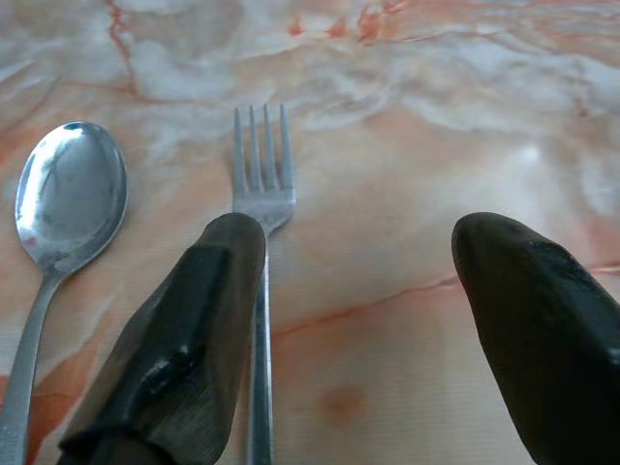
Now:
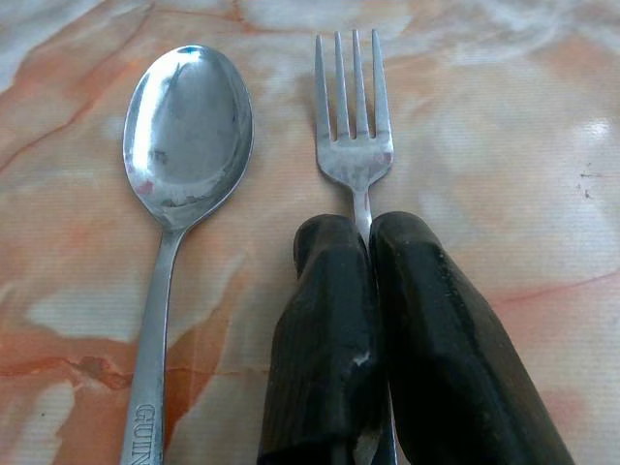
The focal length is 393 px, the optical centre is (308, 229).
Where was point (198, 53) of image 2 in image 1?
[80, 130]
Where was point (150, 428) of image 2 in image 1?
[14, 444]
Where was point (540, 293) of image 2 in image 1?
[343, 311]
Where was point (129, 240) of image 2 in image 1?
[17, 288]
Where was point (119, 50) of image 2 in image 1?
[25, 119]
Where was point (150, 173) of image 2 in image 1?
[35, 232]
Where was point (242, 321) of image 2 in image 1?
[109, 350]
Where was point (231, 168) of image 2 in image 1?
[106, 223]
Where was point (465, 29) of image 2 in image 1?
[317, 99]
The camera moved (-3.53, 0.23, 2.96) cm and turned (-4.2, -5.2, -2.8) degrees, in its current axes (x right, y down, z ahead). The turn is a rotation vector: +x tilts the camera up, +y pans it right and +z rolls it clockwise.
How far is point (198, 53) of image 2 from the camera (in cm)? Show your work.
In image 1: (80, 130)
Lens distortion: small
Corrected for the turn = (80, 130) rotated by (4.2, 5.2, 2.8) degrees = (127, 94)
Parallax in x = 127 - 198 = -71 px
Pixels from centre = 127 - 308 = -181 px
Depth = (focal length × move right - pixels from centre × move ahead) / parallax = (393 × (-3.53) - (-181) × 2.96) / (-71) = (-1387.29 - (-535.76)) / (-71) = -851.53 / (-71) = 12.0 cm
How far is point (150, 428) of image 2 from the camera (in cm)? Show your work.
In image 1: (14, 444)
Lens distortion: small
Corrected for the turn = (14, 444) rotated by (4.2, 5.2, 2.8) degrees = (66, 384)
Parallax in x = 66 - 150 = -84 px
Pixels from centre = 66 - 308 = -242 px
Depth = (focal length × move right - pixels from centre × move ahead) / parallax = (393 × (-3.53) - (-242) × 2.96) / (-84) = (-1387.29 - (-716.32)) / (-84) = -670.97 / (-84) = 8.0 cm
